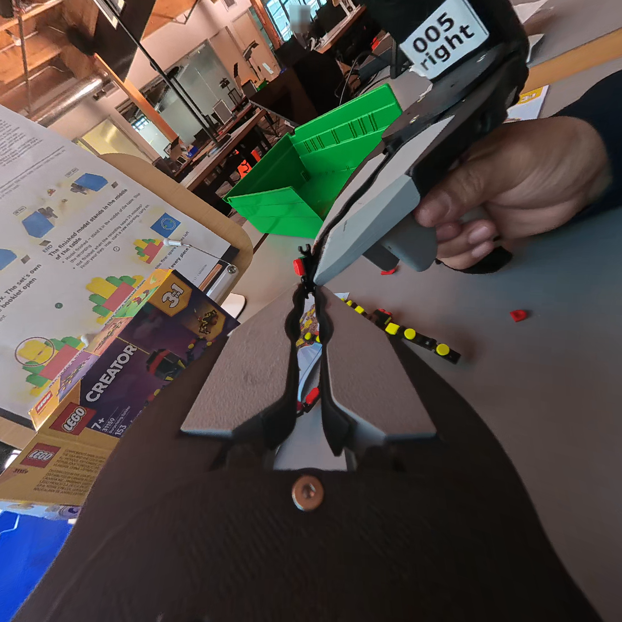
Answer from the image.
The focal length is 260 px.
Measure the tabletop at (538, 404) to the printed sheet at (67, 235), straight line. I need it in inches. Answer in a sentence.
It comes to 18 inches.
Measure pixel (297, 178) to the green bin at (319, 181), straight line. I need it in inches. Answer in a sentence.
It comes to 3 inches.
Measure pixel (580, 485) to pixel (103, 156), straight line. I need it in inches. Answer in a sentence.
It comes to 21 inches.
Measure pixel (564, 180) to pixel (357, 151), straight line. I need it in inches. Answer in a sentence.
It comes to 16 inches.
